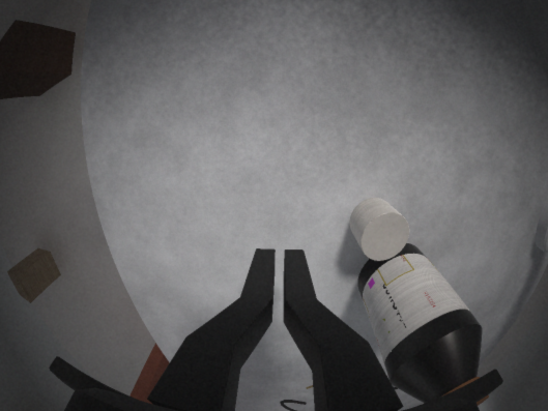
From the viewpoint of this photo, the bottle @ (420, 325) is 7.8 centimeters away.
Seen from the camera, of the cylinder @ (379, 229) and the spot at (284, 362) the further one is the spot at (284, 362).
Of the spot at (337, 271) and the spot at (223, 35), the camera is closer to the spot at (223, 35).
